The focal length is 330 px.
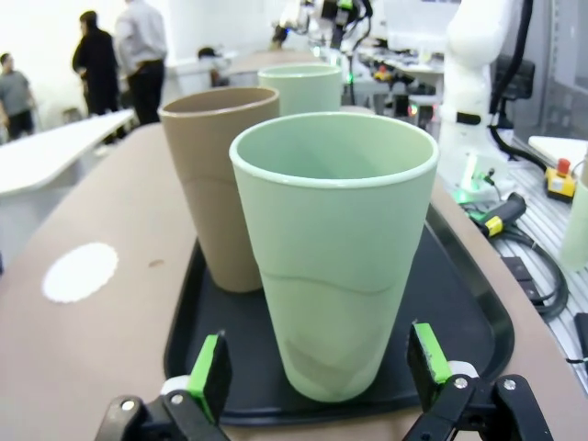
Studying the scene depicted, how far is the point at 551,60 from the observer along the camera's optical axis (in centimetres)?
231.6

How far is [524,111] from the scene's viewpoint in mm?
2836

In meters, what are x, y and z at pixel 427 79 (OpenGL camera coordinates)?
(0.874, 0.960, -1.943)

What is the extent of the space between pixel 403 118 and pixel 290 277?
7.029ft

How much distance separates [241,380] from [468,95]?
675 millimetres

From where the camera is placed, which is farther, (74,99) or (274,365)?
(74,99)

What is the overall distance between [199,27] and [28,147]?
3.929 metres

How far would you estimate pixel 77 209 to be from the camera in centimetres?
44.5

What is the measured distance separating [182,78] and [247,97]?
306.5 centimetres

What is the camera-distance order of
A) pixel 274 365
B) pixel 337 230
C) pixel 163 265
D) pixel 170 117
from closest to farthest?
pixel 337 230 → pixel 170 117 → pixel 274 365 → pixel 163 265

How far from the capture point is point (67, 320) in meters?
0.262

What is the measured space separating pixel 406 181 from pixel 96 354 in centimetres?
26.7

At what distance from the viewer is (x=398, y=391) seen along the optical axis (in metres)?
0.198

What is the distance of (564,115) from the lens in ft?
7.978

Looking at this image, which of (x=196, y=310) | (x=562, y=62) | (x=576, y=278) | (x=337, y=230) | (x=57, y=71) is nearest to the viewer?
(x=337, y=230)

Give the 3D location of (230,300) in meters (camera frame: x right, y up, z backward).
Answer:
(-0.055, -0.064, -0.279)

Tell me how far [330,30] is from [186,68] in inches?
101.12

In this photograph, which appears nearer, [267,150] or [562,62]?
[267,150]

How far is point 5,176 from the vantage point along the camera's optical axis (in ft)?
2.182

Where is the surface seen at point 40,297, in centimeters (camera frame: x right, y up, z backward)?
(-27.6, -7.7, -28.6)

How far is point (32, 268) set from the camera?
1.074 ft

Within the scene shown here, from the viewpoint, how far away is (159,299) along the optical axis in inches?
11.28

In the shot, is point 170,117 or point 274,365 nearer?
point 170,117
